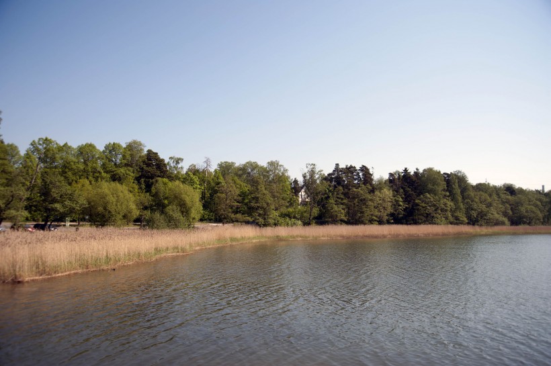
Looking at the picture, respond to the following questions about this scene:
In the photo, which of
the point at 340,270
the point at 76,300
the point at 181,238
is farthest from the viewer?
the point at 181,238

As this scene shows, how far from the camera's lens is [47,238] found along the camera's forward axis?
22.1 m

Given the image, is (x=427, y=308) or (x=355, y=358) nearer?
(x=355, y=358)

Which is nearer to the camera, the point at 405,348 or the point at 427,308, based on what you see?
the point at 405,348

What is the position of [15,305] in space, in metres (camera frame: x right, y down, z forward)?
(-10.83, 5.13, 13.92)

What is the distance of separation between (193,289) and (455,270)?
18.4 m

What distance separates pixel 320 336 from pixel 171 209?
110ft

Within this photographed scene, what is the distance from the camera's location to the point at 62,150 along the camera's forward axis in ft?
201

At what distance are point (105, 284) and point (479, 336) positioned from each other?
17655 millimetres

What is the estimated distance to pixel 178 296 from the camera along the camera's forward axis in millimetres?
16188

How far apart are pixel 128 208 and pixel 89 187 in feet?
23.3

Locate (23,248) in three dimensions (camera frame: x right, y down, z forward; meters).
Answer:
(-14.17, 3.66, 18.75)

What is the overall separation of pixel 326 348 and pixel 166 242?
23351mm

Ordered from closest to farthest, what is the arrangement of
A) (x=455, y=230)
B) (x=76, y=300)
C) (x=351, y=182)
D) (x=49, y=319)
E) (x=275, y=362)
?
(x=275, y=362)
(x=49, y=319)
(x=76, y=300)
(x=455, y=230)
(x=351, y=182)

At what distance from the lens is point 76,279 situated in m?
19.5

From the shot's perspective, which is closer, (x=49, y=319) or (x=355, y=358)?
(x=355, y=358)

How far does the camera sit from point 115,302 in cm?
1492

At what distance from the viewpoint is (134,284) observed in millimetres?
18484

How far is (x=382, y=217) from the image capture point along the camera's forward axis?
71125 mm

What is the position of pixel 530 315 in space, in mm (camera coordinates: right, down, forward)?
(10404, 5428, 13617)

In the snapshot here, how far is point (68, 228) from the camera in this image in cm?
3375

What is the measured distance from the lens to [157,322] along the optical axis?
1255cm

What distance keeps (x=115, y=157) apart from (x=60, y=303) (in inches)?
2640
